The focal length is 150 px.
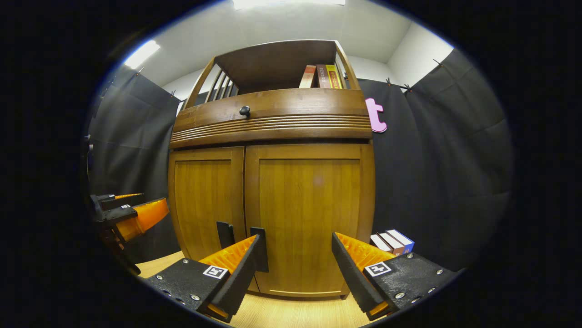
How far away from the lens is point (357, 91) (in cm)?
29.4

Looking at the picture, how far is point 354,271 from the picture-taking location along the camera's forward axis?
0.068 m

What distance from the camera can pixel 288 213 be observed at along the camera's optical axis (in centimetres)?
28.7

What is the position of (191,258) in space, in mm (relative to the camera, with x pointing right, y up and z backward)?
(-348, -353, -310)

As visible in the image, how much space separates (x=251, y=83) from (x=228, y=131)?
636mm

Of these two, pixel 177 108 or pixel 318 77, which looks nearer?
pixel 318 77

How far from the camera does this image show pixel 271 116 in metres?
0.308

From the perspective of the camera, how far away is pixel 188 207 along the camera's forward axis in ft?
1.040

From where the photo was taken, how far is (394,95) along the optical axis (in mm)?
765

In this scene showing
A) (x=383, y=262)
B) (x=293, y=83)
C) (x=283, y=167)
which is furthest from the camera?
(x=293, y=83)

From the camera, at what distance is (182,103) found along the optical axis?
96.9cm

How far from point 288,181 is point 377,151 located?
687 mm

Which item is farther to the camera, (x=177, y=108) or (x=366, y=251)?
(x=177, y=108)

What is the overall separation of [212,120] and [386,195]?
90.4 centimetres

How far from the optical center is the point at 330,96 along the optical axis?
29.8 centimetres

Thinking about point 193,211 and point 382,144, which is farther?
point 382,144

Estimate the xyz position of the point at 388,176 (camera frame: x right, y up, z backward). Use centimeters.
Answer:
(55.6, -5.5, -70.9)

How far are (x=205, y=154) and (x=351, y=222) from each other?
0.385 meters

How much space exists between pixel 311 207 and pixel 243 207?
15.2 centimetres

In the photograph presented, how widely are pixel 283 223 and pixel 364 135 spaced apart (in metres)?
0.270

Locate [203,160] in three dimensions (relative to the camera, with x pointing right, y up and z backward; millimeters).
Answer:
(-229, 21, -324)

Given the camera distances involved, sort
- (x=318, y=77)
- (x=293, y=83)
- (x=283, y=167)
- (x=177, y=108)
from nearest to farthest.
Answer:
1. (x=283, y=167)
2. (x=318, y=77)
3. (x=293, y=83)
4. (x=177, y=108)

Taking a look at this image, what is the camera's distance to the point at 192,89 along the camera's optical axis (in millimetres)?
395
